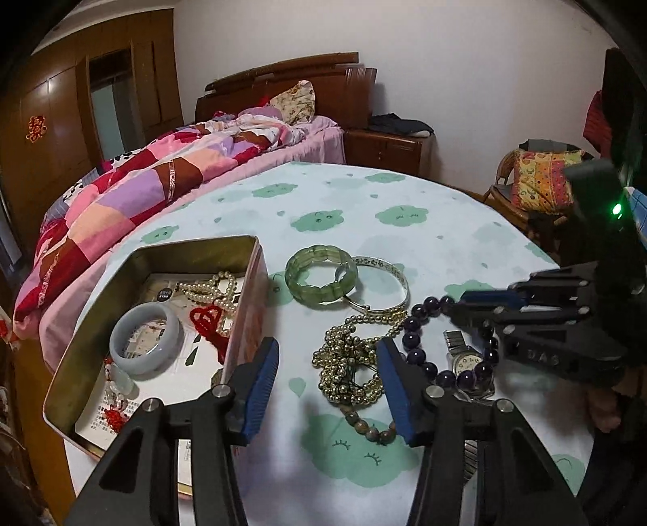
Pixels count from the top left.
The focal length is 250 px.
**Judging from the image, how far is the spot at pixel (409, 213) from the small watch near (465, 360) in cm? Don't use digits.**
Twenty-one centimetres.

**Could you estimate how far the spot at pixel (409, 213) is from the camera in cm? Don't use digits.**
Thirty centimetres.

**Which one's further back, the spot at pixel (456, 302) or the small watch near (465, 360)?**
The spot at pixel (456, 302).

